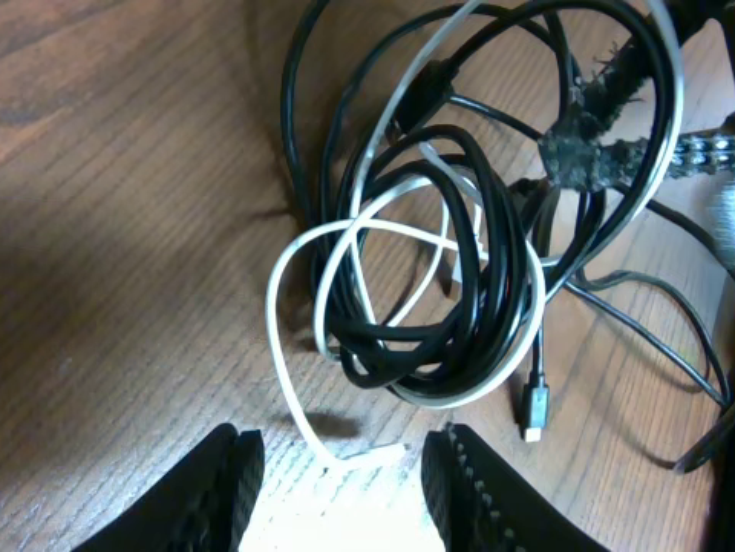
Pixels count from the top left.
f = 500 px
- camera-to-point at (709, 499) distance (centimetres): 31
- camera-to-point at (282, 244) distance (centimetres): 19
- camera-to-point at (637, 322) distance (centimetres): 30
- camera-to-point at (160, 514) distance (centimetres): 6
